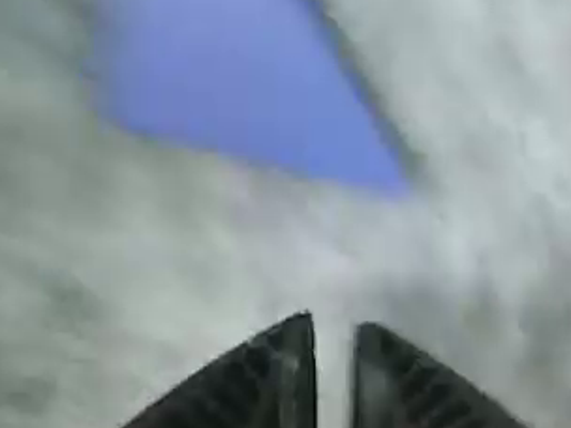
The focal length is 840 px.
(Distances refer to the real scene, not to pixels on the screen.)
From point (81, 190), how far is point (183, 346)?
0.033 m

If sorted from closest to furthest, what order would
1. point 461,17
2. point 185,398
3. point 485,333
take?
point 185,398 < point 461,17 < point 485,333

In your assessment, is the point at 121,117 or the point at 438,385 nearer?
the point at 438,385

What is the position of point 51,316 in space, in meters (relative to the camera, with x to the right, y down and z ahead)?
(-0.040, 0.018, 0.153)

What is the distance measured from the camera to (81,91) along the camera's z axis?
13.8 centimetres

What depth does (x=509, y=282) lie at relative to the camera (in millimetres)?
148

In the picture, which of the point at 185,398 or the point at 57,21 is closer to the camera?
the point at 185,398

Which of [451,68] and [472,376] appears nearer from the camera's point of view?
[451,68]

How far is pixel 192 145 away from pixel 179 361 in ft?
0.134

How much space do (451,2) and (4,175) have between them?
0.252 feet

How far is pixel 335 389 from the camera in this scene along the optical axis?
15.7cm

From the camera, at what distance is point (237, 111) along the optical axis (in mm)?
136

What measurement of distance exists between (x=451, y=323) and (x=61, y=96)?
0.076 m

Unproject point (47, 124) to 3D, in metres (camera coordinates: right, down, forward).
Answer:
(-0.037, -0.014, 0.140)

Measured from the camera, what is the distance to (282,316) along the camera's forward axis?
15.2 cm

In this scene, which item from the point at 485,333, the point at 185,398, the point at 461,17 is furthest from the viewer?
the point at 485,333

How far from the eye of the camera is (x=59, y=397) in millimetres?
159

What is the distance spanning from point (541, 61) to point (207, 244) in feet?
0.209

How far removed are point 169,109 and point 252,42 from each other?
17 millimetres

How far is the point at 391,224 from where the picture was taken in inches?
5.68

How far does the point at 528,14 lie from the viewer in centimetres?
13.0

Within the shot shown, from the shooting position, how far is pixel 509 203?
0.467 feet

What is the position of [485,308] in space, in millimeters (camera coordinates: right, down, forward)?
(36, 17, 150)
